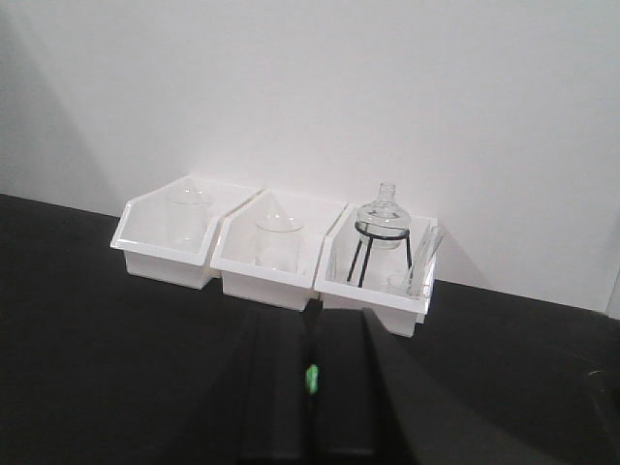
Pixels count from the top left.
The depth of point (158, 16) is 32.7 inches.
Point (520, 163) lies at roughly 29.6 inches from the camera.
The z-distance from the camera to point (219, 394) is 3.3 inches.
